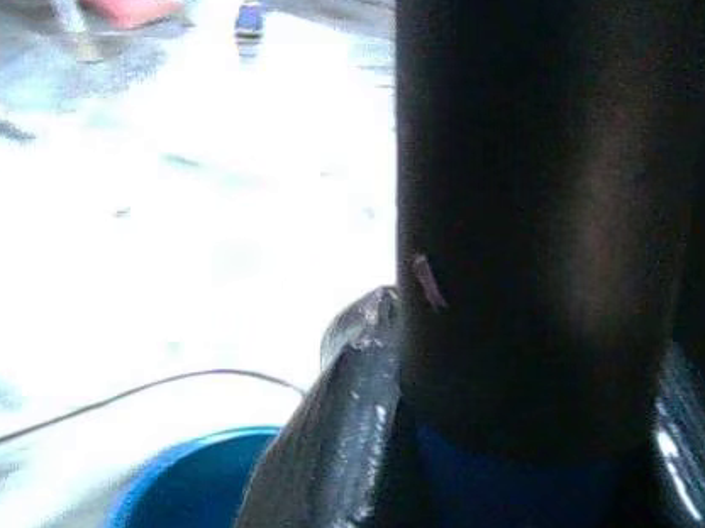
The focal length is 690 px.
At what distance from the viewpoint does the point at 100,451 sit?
1035 millimetres

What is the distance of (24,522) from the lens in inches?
37.08

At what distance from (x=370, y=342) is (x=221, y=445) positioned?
2.466ft

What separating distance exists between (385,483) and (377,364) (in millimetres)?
14

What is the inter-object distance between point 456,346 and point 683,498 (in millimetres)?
23

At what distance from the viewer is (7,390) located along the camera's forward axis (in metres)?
1.119

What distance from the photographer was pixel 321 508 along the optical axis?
0.055 metres

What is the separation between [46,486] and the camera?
3.233ft

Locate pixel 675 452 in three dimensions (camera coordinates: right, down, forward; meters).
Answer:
(0.028, 0.017, 0.057)

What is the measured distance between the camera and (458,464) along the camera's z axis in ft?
0.196

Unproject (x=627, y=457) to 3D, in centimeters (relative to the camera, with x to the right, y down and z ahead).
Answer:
(2.4, 1.7, 5.8)

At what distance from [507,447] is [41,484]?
106.6 cm

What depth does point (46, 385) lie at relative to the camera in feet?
3.716

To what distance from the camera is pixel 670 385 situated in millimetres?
63

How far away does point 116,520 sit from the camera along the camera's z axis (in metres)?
0.719

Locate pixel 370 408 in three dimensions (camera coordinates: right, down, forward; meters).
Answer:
(0.002, 0.013, 0.063)
